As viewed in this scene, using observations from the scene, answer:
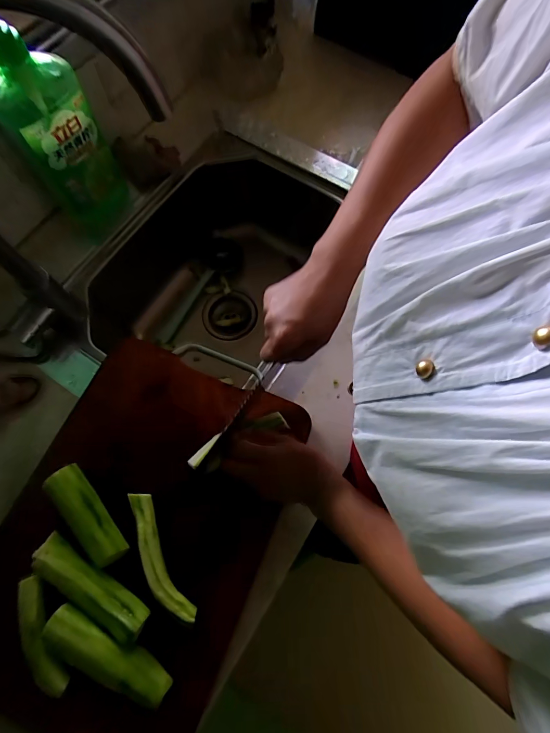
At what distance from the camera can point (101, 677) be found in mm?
327

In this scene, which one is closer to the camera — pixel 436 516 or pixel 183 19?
pixel 436 516

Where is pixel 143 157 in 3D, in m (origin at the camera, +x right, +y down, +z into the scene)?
(-0.216, -0.343, 0.591)

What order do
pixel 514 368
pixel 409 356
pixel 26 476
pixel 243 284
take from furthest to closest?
pixel 243 284 → pixel 26 476 → pixel 409 356 → pixel 514 368

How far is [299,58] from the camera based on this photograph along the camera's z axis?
0.659 metres

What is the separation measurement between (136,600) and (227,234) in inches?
25.72

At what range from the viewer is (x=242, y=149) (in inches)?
24.69

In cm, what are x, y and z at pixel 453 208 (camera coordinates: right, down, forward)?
(10.9, -9.6, 21.9)

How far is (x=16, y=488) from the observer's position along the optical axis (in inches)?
17.46

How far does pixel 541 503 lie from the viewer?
15.5cm

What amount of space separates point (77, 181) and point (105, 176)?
0.058 m

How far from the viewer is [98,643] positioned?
0.335 metres

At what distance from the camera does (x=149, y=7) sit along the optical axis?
54.9cm

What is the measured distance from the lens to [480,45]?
0.260 m

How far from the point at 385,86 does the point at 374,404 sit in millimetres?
765

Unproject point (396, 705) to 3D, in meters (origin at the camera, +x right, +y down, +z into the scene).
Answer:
(0.391, 1.092, 1.140)

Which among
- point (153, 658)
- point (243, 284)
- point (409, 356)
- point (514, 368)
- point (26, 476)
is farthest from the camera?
point (243, 284)

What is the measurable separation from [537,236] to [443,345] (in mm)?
68

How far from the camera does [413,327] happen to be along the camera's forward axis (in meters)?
0.222

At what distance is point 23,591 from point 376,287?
1.462 ft

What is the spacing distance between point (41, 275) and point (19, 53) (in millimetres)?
238

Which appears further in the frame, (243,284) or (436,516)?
(243,284)
